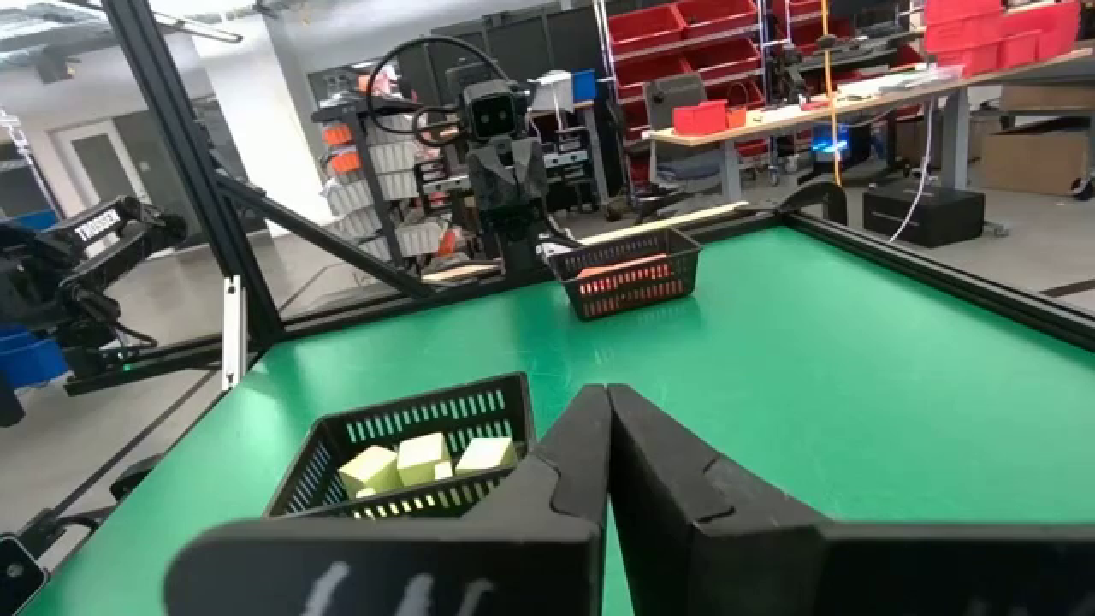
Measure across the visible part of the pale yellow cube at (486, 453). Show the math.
True span ≈ 3.3 cm
Edge pixels: (461, 458), (513, 448)
Span in the image = √((513 - 461)² + (458 - 448)²) = 53 px
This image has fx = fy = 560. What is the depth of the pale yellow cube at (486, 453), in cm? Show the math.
Depth = focal length × true span / span in the image = 560 × 3.3 / 53 = 34.9 cm
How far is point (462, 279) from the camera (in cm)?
78.8
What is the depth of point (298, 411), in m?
0.534
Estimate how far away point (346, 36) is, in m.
4.358
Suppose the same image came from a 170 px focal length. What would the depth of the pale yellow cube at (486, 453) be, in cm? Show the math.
Depth = focal length × true span / span in the image = 170 × 3.3 / 53 = 10.6 cm
